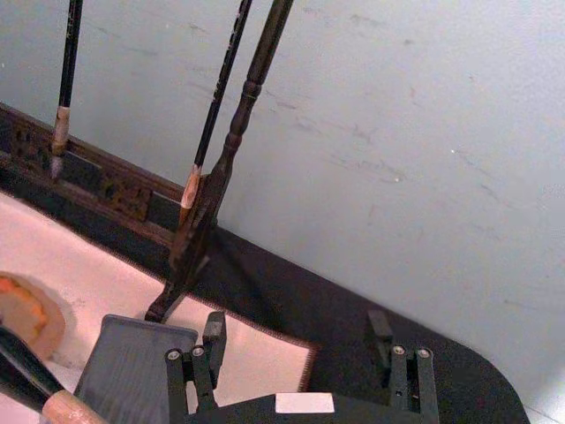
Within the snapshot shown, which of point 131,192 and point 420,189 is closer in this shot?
point 131,192

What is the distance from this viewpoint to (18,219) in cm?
34.0

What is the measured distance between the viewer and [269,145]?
0.42m

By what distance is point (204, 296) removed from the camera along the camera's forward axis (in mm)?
340

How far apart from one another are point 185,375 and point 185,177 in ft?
1.17

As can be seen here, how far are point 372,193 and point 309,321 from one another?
0.16 m

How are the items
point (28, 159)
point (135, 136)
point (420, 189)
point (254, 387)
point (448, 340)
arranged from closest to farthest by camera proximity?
point (254, 387) < point (28, 159) < point (420, 189) < point (448, 340) < point (135, 136)

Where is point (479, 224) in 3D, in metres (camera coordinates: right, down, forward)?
(0.221, 0.014, 0.382)

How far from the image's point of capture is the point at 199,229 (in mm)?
282

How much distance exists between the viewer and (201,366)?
0.13 metres

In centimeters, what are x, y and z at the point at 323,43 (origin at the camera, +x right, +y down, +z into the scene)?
(4.6, -17.8, 36.5)

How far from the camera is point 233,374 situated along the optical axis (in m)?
0.28

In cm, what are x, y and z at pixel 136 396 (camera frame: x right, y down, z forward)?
(-8.1, 10.3, 19.3)

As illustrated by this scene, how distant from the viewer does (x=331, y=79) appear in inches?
14.77

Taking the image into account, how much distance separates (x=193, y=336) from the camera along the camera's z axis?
23.7cm

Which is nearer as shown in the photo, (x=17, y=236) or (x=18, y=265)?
(x=18, y=265)

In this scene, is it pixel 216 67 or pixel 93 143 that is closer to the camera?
pixel 216 67

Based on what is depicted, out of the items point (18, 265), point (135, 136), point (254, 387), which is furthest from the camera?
point (135, 136)

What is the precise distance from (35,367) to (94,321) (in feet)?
0.32

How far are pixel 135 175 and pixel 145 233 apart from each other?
0.173 feet

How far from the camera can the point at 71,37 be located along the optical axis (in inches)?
9.90

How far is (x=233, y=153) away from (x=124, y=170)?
3.92 inches

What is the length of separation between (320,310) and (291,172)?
6.45 inches
